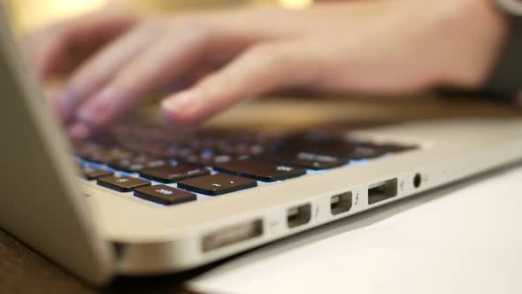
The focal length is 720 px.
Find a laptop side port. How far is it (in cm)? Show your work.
Pixel: (232, 235)
Endpoints: (201, 244), (262, 226)
Apparent size = √((262 − 201)² + (244 − 226)²) = 64 px
True size ≈ 1.4 cm
Distance = focal length × true size / apparent size = 720 × 1.4 / 64 = 15.7 cm
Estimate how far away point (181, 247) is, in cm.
15.7
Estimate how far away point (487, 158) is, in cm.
23.2
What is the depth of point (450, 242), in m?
0.18
